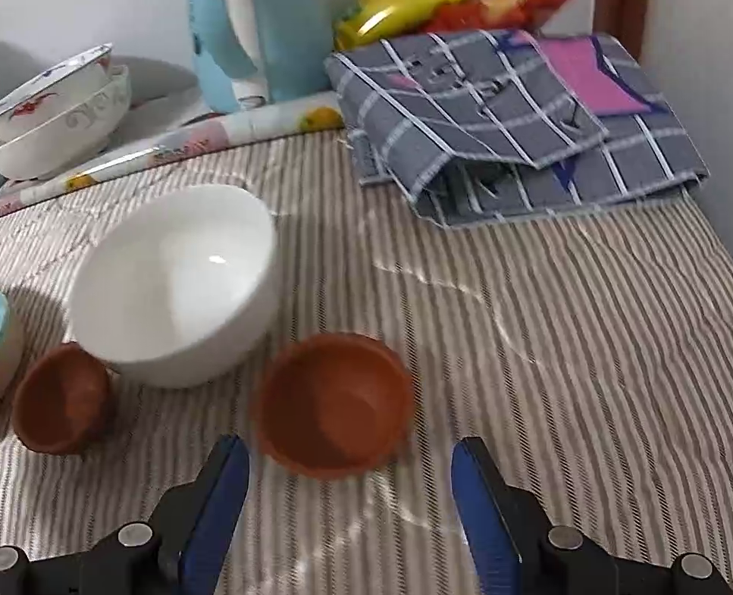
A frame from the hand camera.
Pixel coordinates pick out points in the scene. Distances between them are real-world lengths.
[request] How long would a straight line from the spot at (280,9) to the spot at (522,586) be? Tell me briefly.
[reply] ~43.3 centimeters
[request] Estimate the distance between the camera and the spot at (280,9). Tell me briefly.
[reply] Somewhere near 35.4 centimeters.
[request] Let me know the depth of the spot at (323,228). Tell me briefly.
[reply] 31.5 centimeters.
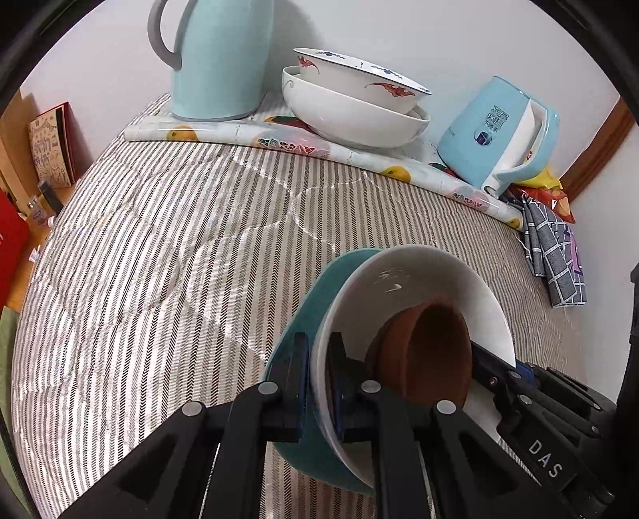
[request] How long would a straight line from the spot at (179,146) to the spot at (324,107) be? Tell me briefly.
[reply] ~16.1 centimeters
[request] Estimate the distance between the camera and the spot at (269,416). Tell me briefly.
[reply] Somewhere near 6.8 centimeters.
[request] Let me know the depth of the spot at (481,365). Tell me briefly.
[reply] 11.0 centimeters.
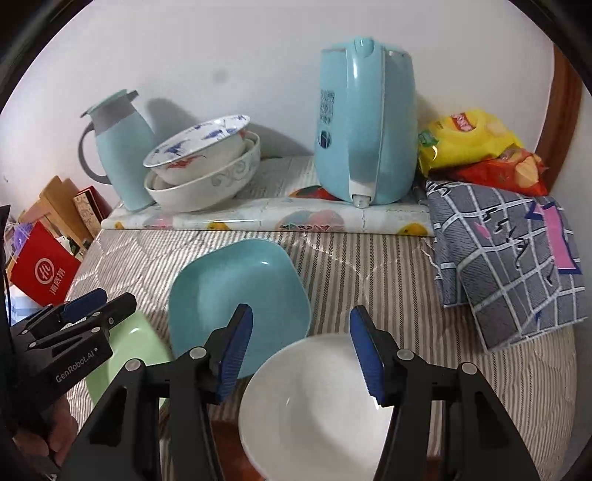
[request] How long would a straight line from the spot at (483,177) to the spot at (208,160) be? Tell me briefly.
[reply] ~37.6 centimeters
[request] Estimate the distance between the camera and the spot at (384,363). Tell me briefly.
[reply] Somewhere near 7.1 centimeters.
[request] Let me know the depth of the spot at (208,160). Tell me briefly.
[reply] 25.8 centimeters.
